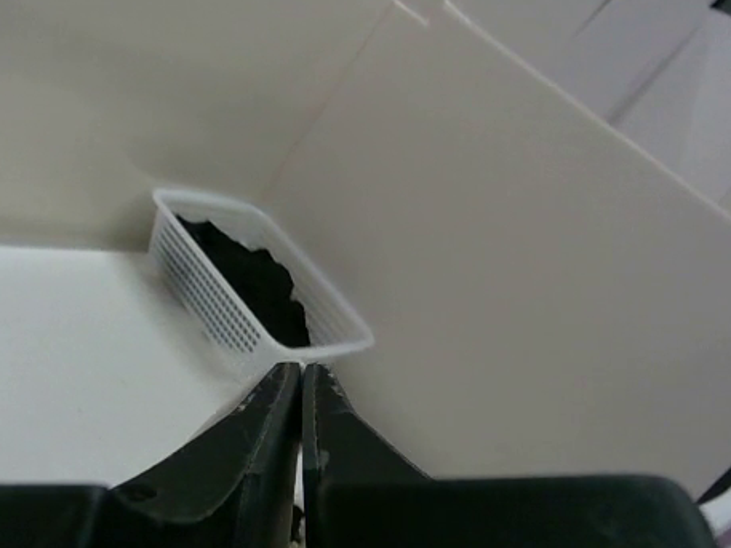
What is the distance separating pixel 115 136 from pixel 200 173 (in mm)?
176

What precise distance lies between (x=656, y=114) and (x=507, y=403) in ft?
4.59

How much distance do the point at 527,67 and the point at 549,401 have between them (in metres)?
0.45

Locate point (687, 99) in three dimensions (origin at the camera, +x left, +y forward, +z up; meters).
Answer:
(-0.925, 1.887, 0.501)

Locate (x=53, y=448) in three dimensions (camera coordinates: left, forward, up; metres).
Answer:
(0.303, 0.575, -0.169)

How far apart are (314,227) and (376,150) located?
0.542 feet

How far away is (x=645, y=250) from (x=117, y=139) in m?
0.68

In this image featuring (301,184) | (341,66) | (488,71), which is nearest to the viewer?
(488,71)

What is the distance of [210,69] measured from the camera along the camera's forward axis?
81.8 centimetres

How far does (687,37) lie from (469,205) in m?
1.38

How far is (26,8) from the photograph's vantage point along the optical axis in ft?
1.98

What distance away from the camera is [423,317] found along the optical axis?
94.3 cm

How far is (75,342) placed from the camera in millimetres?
702

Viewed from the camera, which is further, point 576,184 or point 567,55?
point 567,55

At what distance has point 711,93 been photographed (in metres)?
1.86

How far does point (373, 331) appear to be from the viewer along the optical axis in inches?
38.81

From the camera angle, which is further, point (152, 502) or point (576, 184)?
point (576, 184)

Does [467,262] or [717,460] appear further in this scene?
[467,262]

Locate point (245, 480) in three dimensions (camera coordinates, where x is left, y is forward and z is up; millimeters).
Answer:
(15, 77, -26)

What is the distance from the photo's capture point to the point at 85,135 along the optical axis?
0.75 m

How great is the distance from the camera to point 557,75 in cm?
152.0

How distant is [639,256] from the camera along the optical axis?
0.80 metres

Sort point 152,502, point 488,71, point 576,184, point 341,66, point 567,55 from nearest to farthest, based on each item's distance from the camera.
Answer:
point 152,502, point 576,184, point 488,71, point 341,66, point 567,55
